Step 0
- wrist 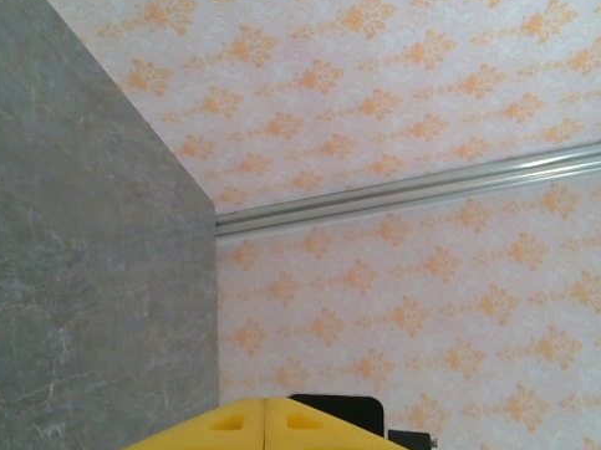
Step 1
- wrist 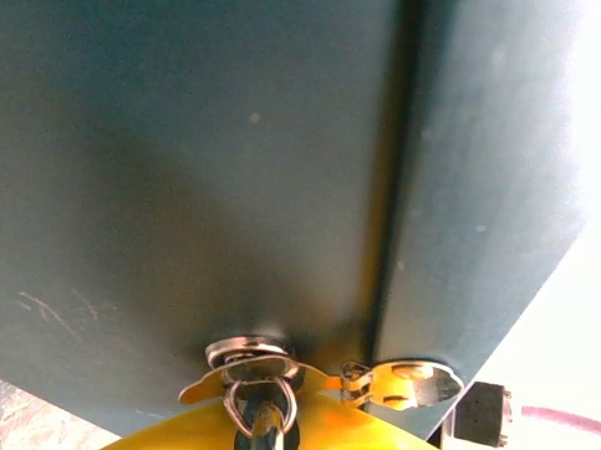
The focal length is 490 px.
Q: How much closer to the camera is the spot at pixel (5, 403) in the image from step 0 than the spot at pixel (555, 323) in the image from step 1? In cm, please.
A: 26.0 cm
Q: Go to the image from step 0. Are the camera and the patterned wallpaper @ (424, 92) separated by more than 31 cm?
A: Yes
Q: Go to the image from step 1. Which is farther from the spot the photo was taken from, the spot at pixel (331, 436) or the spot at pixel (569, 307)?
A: The spot at pixel (569, 307)
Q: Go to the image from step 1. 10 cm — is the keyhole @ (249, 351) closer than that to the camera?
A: Yes
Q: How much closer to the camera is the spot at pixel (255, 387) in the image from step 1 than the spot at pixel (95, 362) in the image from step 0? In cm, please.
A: 33.7 cm
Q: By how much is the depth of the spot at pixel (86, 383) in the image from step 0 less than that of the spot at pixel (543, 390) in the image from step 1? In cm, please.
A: 16.9 cm
